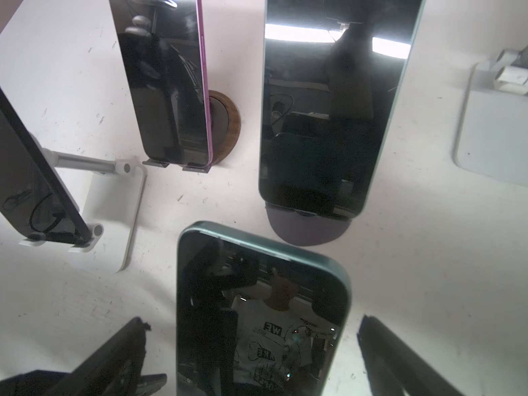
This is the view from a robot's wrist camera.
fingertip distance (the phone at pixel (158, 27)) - 19.7 cm
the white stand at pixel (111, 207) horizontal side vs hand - left
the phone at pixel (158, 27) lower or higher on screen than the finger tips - higher
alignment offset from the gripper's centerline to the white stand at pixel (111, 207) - 16.1 cm to the left, then 3.2 cm down
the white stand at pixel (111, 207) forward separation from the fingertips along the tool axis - 15.9 cm
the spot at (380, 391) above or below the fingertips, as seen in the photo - below
